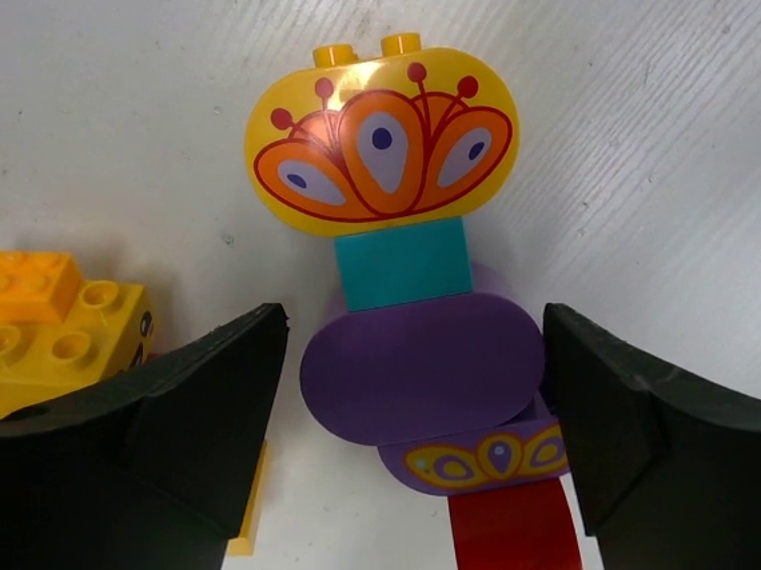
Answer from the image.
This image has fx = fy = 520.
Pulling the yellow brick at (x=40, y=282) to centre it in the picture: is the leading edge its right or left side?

right

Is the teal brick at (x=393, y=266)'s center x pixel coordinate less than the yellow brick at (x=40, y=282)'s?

no

